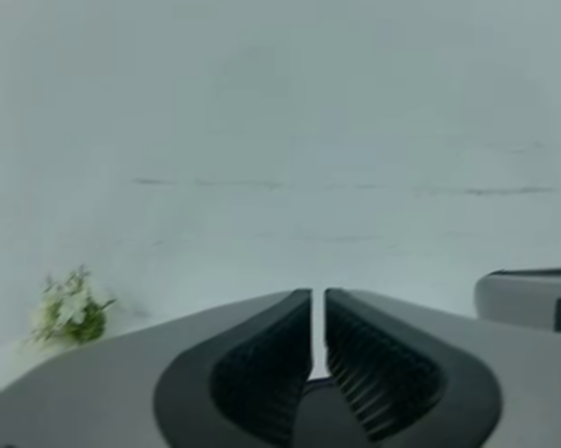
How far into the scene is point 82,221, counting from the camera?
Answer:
I'd estimate 58.0cm.
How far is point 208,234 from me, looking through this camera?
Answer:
It's about 55.9cm away.
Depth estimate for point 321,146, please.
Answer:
The depth is 51.6cm.
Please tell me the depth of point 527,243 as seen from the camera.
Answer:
Looks like 51.3cm.
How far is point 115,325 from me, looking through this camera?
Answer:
54.3cm, roughly.
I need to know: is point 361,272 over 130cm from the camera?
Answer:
No
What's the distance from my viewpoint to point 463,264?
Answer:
53.3cm or so.
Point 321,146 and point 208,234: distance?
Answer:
It comes to 28.5cm.
